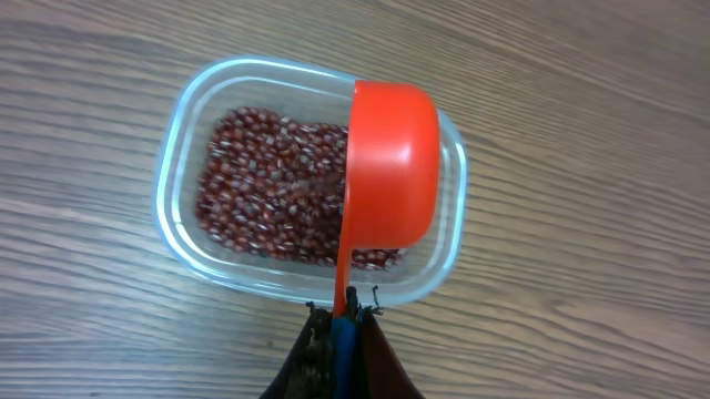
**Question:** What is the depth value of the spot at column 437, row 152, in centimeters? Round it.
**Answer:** Roughly 12 cm.

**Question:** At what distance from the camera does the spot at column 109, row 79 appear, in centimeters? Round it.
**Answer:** About 23 cm.

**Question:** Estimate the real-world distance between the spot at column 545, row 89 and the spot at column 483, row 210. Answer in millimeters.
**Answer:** roughly 128 mm

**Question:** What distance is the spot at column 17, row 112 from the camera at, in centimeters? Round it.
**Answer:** It's about 22 cm away.

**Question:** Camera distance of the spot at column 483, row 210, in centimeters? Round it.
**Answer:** The camera is 29 cm from the spot at column 483, row 210.

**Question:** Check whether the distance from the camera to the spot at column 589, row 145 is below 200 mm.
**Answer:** No.

